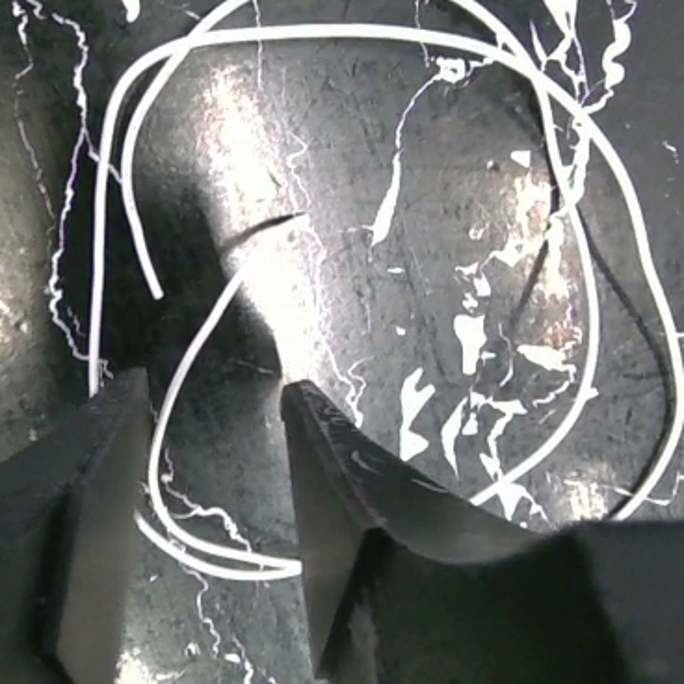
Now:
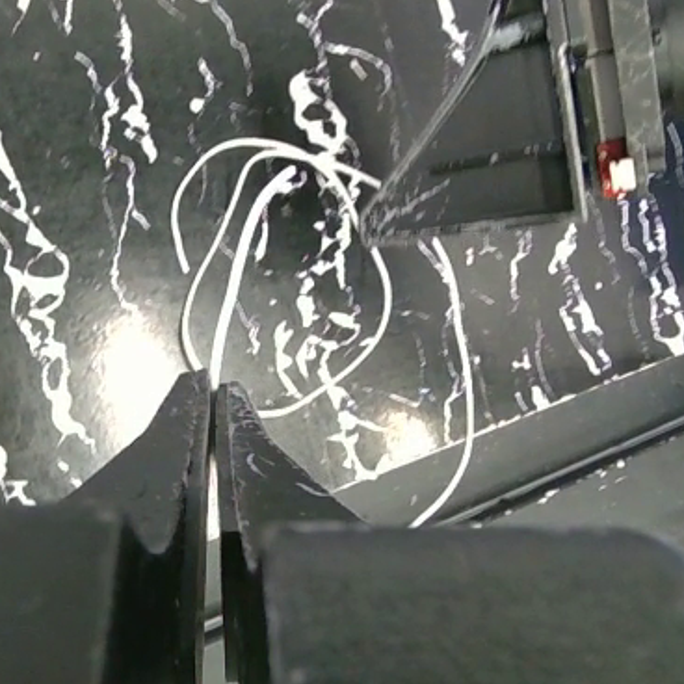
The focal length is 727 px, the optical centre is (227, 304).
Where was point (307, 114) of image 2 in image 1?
out of view
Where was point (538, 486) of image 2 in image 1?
out of view
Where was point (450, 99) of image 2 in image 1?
out of view
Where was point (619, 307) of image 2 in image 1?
out of view
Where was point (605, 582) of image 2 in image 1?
on the gripper
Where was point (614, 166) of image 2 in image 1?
out of view
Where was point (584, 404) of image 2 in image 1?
out of view
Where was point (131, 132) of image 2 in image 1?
out of view
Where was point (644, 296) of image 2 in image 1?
out of view
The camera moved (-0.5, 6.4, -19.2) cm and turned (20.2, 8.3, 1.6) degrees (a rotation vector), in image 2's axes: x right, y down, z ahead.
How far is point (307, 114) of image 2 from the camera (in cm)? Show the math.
Match in image 1: out of view, so can't triangulate
Estimated depth ≈ 36.3 cm
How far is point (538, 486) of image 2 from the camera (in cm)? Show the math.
Match in image 1: out of view, so can't triangulate
Estimated depth ≈ 38.8 cm
